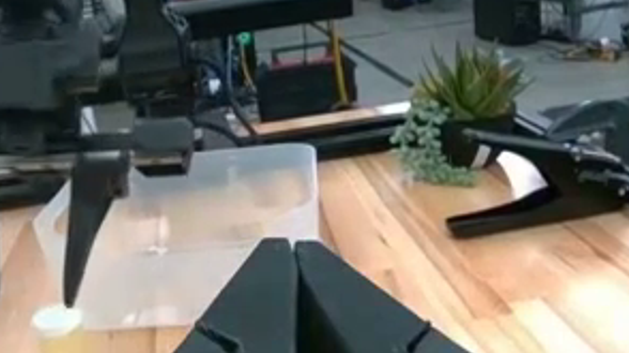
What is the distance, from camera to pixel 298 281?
9.1 centimetres

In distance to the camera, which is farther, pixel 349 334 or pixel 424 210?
pixel 424 210

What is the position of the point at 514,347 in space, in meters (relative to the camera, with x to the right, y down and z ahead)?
(0.116, 0.101, 0.431)

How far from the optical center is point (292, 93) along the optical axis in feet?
10.411

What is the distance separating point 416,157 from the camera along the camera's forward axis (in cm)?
70.1

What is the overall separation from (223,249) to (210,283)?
0.027m

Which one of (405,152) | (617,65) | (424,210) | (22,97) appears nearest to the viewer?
(22,97)

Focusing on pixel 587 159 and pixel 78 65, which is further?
pixel 587 159

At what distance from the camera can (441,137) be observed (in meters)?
0.675

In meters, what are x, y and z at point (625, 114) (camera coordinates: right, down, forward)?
(0.292, -0.060, 0.691)

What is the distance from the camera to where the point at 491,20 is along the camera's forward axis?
497.4 cm

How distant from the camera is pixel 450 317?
46.6 centimetres

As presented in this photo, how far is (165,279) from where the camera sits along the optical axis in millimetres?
457

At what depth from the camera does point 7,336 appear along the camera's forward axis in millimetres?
477

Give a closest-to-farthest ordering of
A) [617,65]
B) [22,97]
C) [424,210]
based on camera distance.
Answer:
[22,97]
[424,210]
[617,65]

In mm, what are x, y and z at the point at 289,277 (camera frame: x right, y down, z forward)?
(-4, 13, 92)

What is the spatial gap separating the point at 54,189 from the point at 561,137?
0.507m

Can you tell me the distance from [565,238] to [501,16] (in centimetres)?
464.4

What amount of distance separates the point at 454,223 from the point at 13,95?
1.204 ft

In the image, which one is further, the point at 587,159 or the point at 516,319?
the point at 587,159

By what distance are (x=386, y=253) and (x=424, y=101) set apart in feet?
0.658

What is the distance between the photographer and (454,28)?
16.032ft

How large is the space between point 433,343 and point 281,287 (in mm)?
21
